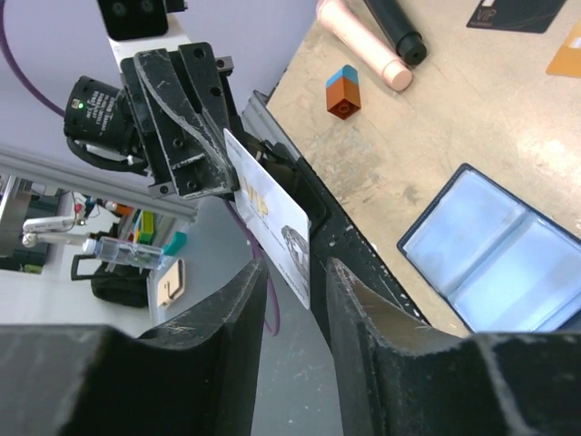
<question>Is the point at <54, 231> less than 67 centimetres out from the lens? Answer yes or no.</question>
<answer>no</answer>
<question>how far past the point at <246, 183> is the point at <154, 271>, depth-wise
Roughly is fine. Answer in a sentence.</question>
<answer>The depth gap between the point at <246, 183> and the farther point at <154, 271> is 75 centimetres.</answer>
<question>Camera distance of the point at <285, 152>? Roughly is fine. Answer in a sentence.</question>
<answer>By my estimate, the point at <285, 152> is 57 centimetres from the camera.</answer>
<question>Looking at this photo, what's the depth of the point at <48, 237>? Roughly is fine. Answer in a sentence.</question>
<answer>The point at <48, 237> sits 142 centimetres from the camera.</answer>
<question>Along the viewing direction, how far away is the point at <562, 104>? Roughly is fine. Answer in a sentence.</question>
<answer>Relative to the camera, the point at <562, 104> sits at a depth of 27 centimetres.</answer>
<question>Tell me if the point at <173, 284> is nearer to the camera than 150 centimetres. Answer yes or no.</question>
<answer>yes</answer>
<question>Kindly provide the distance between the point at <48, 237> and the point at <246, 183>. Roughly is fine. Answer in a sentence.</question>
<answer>The direct distance between the point at <48, 237> and the point at <246, 183> works out to 159 centimetres.</answer>
